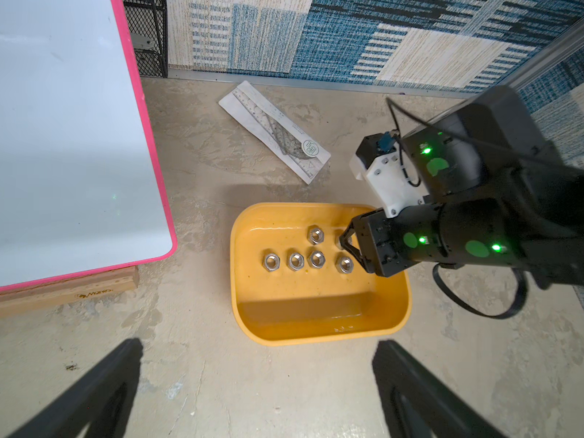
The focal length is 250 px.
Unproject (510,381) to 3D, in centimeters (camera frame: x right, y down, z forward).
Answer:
(34.5, 24.2, 44.1)

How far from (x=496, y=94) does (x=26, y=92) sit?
0.301m

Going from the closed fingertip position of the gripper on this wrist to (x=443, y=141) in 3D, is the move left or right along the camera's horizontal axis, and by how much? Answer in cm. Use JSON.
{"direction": "right", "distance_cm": 12.0}

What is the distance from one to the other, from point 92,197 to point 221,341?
224 mm

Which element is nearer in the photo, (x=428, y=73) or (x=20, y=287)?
(x=20, y=287)

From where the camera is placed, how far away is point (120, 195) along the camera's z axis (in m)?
0.202

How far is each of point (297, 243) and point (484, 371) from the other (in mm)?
354

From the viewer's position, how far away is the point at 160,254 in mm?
272

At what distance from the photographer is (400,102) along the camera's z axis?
1.861ft

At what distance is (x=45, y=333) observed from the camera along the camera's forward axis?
0.258 meters

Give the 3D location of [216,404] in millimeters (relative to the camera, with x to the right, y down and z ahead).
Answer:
(-94, 214, 297)

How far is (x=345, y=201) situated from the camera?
1.455 feet

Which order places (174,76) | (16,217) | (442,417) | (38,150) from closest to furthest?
(442,417)
(38,150)
(16,217)
(174,76)

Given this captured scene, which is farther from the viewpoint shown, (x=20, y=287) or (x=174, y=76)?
(x=174, y=76)

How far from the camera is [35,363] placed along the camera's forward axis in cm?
24.8

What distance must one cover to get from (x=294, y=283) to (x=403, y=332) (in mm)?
187

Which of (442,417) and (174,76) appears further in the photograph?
(174,76)

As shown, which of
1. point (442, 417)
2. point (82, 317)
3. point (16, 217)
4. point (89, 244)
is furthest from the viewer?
point (82, 317)

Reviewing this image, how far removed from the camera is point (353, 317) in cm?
38.1

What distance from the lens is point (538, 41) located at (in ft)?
1.845

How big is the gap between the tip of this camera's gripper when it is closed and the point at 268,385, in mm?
275

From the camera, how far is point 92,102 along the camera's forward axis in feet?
0.491

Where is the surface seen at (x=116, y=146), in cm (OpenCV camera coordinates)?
(-13.6, -5.3, 17.4)

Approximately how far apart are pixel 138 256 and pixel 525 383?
0.614m

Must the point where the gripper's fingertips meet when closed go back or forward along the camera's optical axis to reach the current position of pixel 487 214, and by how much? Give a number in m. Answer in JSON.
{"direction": "forward", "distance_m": 0.099}

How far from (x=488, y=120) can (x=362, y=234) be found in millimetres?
151

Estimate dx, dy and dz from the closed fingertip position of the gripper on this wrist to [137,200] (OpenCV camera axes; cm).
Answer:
(-13.3, -6.4, 11.7)
